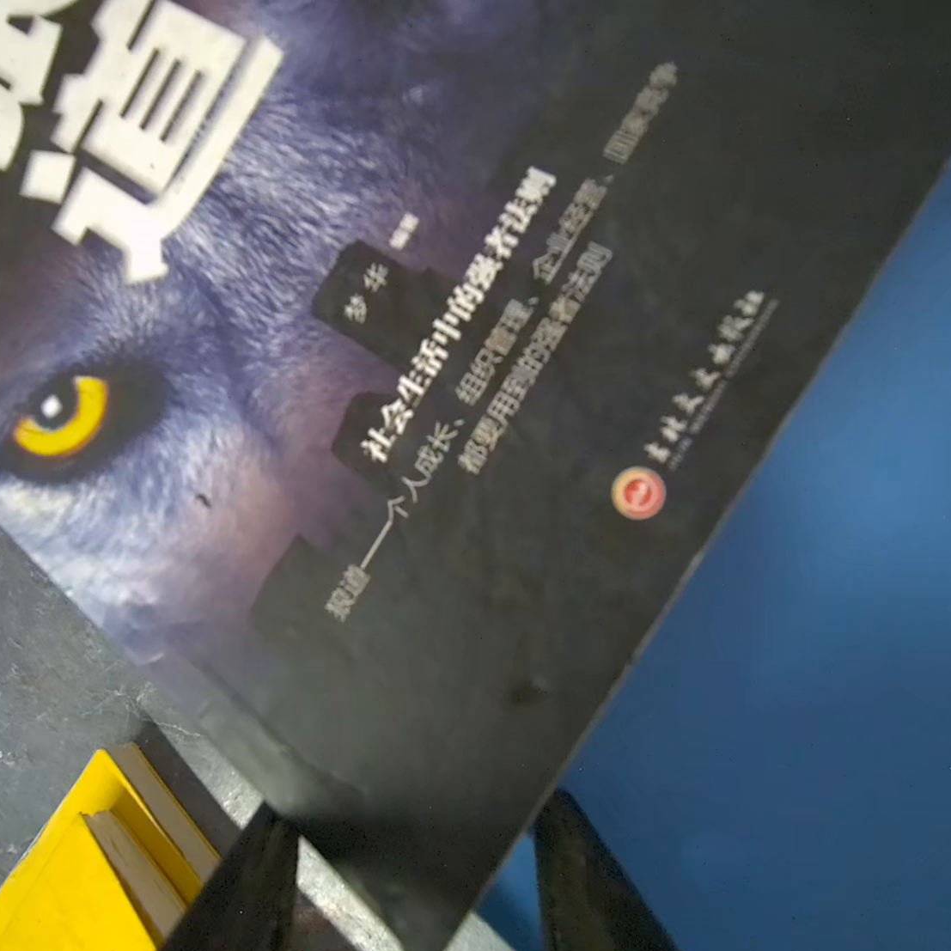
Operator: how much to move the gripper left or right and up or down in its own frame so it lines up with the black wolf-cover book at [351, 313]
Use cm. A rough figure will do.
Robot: 1cm to the left / 7cm up
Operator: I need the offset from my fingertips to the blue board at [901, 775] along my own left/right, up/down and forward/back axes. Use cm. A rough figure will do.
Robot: 7cm to the right / 1cm up / 0cm back
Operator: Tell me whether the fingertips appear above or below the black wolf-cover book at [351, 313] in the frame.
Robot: below
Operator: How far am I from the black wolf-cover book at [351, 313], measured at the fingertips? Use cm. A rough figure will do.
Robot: 8cm
